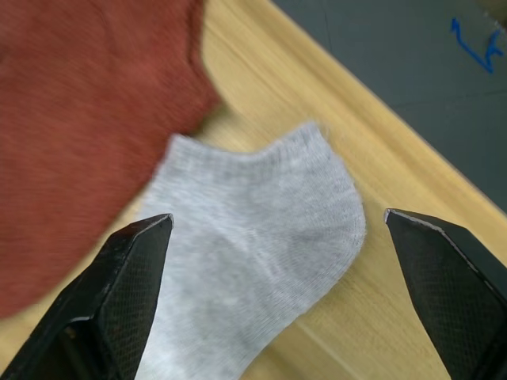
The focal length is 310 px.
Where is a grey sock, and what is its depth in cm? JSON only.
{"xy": [253, 254], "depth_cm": 14.3}
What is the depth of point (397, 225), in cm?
9.7
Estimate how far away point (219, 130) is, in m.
0.150
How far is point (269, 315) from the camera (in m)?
0.142
